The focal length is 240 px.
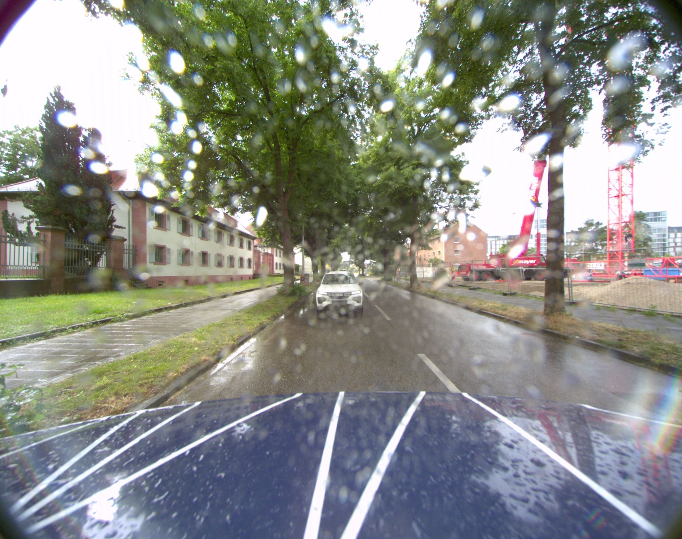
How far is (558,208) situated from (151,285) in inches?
957

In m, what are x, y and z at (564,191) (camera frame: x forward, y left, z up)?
(6.02, -5.58, 2.01)

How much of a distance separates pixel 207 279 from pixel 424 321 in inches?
1019

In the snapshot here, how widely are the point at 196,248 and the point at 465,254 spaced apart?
50.3 metres

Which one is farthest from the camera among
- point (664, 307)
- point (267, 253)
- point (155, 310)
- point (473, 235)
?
point (473, 235)

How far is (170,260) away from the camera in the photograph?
20964 millimetres

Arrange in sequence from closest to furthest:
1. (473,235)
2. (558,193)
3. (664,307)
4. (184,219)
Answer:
(558,193) < (664,307) < (184,219) < (473,235)

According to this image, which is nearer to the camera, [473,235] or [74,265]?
[74,265]

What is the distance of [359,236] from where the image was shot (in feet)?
222

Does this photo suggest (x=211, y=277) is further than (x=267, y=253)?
No

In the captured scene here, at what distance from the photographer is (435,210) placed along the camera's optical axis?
1984cm

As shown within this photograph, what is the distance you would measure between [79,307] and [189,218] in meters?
17.5

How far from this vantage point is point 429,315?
342 inches

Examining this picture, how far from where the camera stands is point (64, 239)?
13.0 meters

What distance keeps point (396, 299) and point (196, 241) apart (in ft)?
72.1

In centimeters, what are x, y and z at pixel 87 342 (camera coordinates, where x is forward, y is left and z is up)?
(530, 565, -156)

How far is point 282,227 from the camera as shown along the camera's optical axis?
12.0m

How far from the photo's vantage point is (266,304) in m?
10.7

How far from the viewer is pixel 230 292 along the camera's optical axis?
1415cm

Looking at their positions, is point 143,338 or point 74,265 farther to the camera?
point 74,265

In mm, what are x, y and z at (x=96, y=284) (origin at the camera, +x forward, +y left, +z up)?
(14676, 15045, -740)

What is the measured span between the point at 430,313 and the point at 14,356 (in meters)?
10.4

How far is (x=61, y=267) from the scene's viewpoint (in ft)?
42.2
